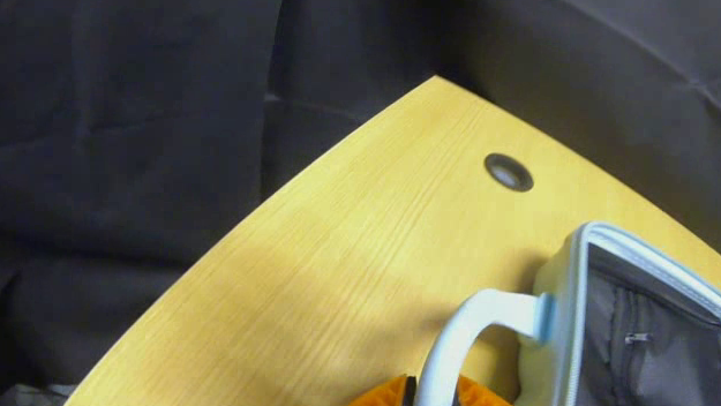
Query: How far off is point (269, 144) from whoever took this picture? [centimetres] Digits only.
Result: 51.6
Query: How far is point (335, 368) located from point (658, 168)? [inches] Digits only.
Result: 17.2
